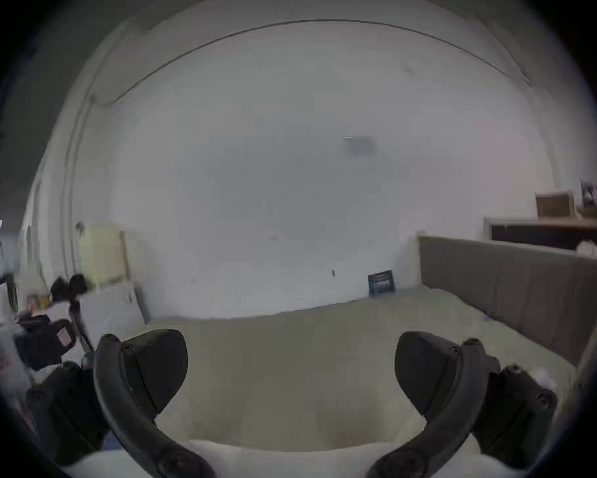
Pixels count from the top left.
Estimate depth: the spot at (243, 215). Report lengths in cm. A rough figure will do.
approximately 115 cm
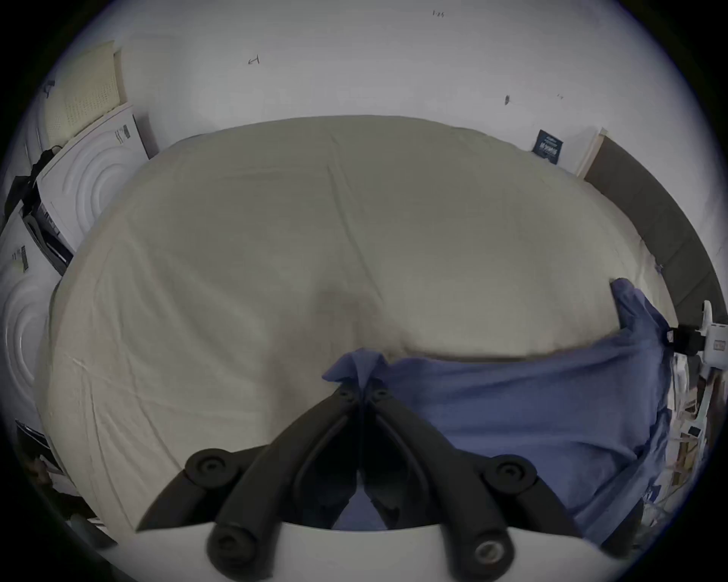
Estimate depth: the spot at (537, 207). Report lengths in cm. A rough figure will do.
approximately 30 cm
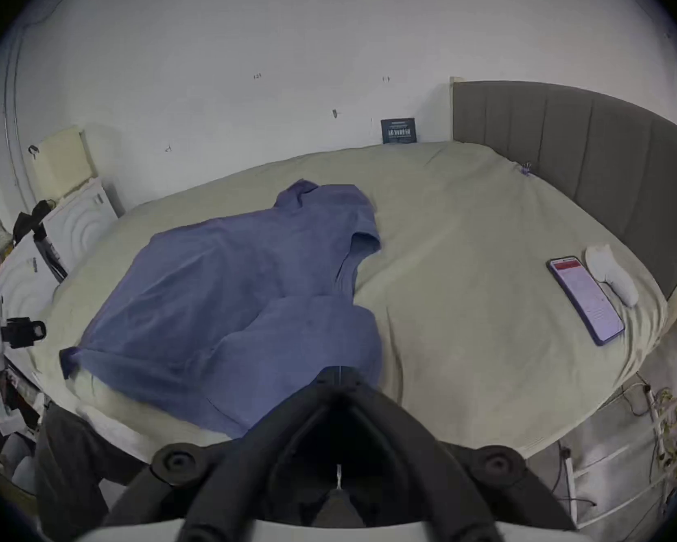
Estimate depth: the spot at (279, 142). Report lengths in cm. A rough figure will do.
approximately 103 cm
